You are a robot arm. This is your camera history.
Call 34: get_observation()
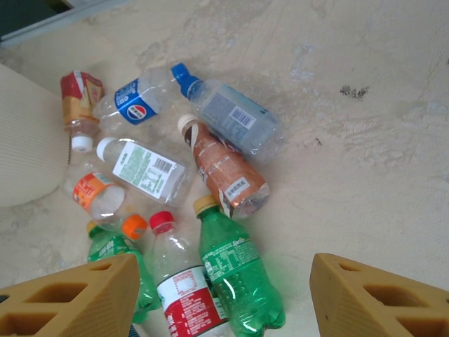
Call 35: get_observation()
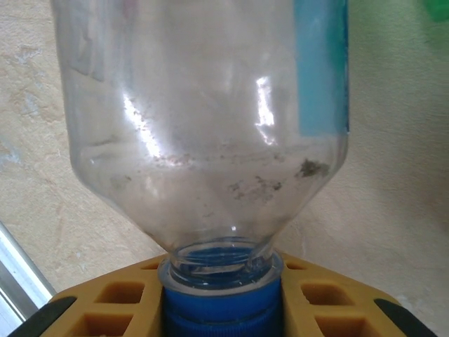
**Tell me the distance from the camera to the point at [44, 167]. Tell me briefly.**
0.107 meters.

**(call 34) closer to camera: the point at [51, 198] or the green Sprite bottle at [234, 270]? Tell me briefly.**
the green Sprite bottle at [234, 270]

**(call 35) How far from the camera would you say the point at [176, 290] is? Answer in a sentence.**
The depth is 0.065 meters.

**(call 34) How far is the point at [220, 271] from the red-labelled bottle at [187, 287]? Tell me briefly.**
0.043 meters or so.

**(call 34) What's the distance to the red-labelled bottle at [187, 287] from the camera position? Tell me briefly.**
0.296 meters.

